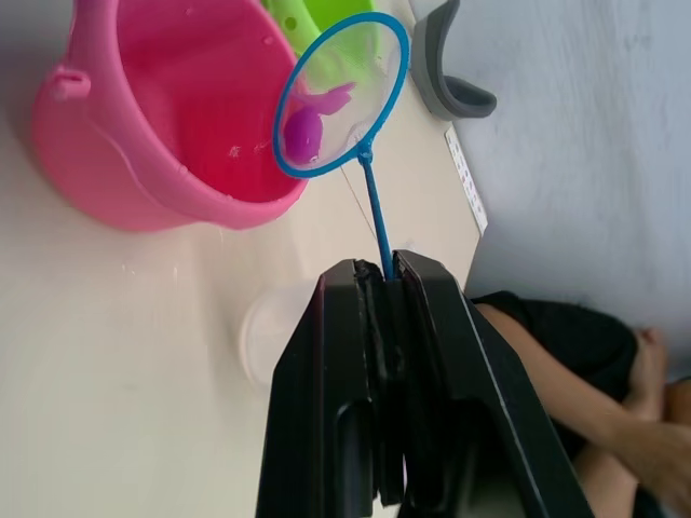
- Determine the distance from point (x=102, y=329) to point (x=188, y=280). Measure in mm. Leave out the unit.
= 56
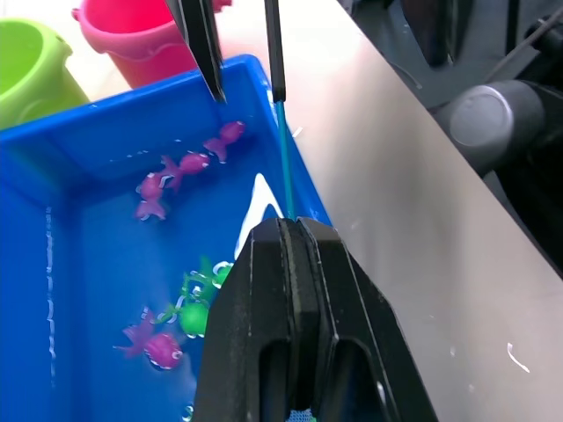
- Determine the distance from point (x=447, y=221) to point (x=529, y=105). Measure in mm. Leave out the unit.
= 241
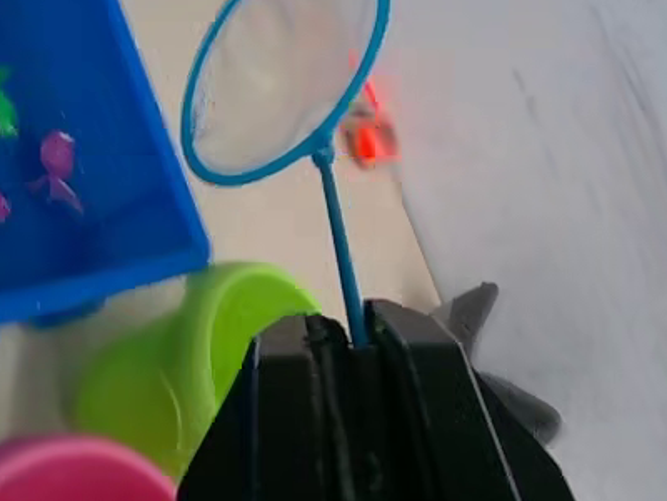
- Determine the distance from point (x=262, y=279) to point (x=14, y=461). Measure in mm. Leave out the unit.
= 128
